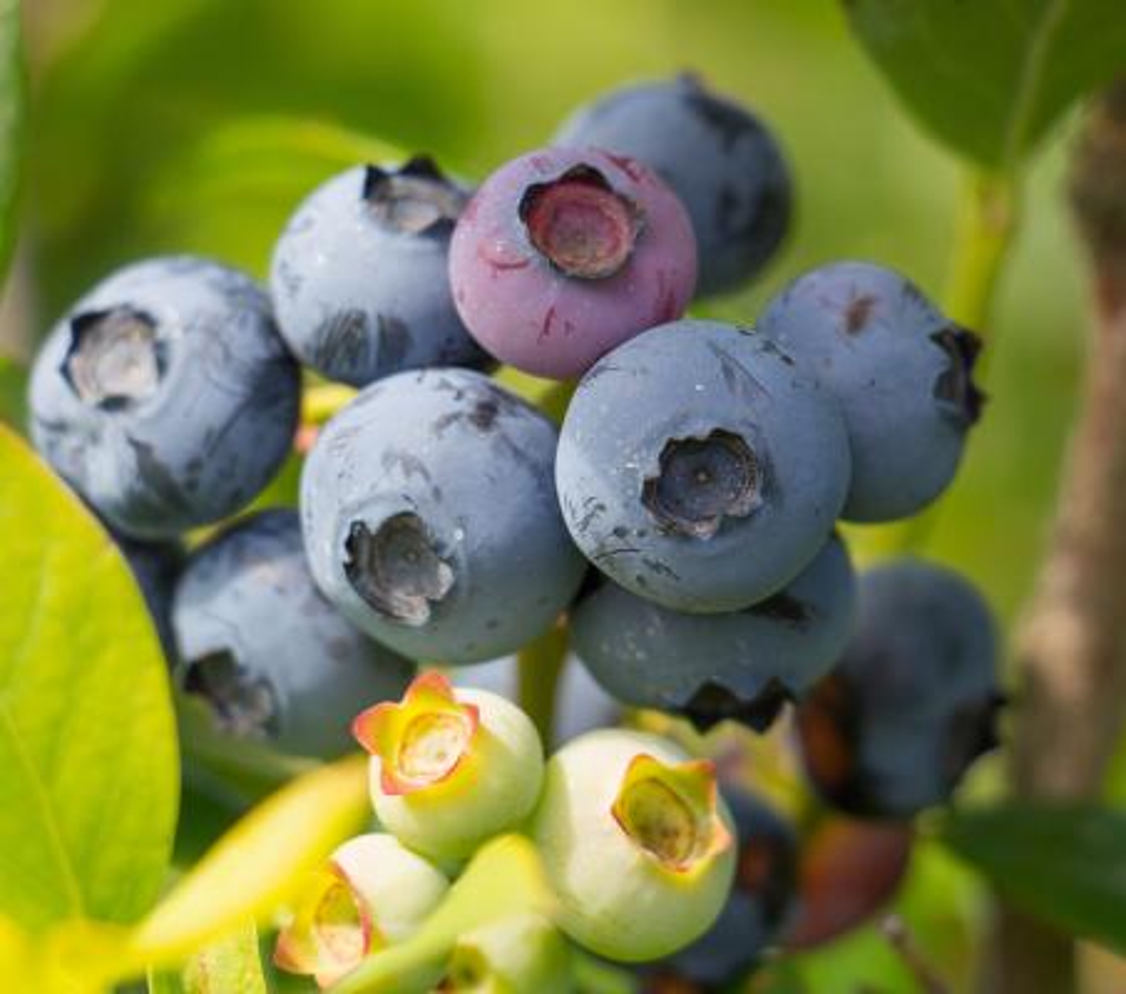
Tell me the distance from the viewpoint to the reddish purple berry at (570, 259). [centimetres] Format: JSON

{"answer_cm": 16.9}

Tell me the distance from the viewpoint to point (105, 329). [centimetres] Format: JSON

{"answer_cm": 18.4}

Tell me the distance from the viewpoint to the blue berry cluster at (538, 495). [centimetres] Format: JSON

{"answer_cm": 16.8}

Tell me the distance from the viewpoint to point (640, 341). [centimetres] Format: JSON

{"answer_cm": 16.4}

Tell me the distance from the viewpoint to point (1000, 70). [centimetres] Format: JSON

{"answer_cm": 21.2}

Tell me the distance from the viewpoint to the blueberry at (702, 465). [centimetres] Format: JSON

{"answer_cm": 16.3}

